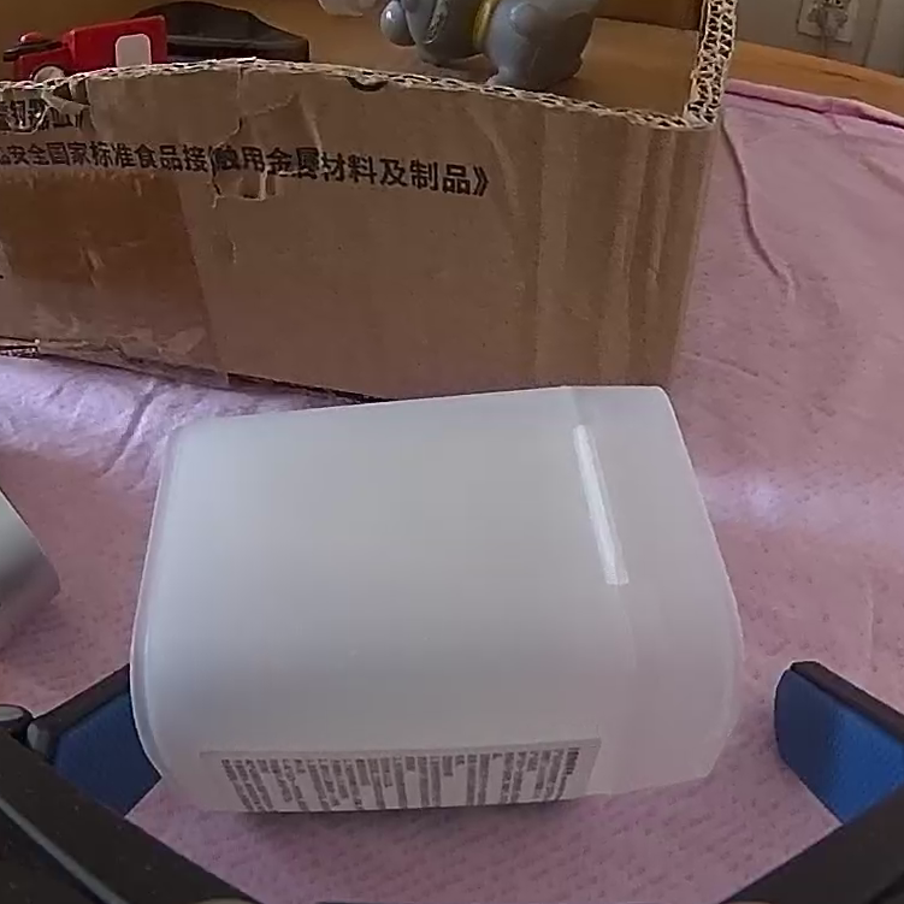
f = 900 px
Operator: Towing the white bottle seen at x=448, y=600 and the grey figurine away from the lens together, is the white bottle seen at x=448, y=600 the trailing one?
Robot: yes
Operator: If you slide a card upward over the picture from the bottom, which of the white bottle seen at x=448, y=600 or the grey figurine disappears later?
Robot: the grey figurine
